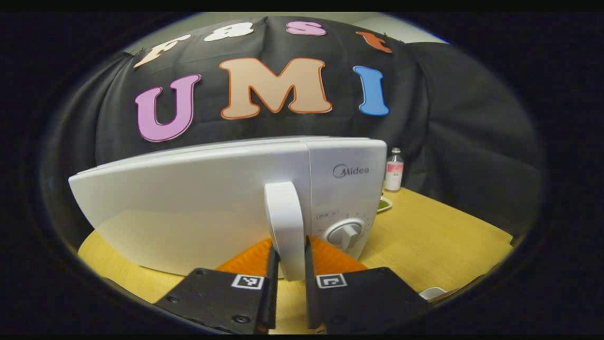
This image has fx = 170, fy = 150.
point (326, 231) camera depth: 14.7 centimetres
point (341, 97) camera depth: 54.5 centimetres
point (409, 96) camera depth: 55.7 centimetres
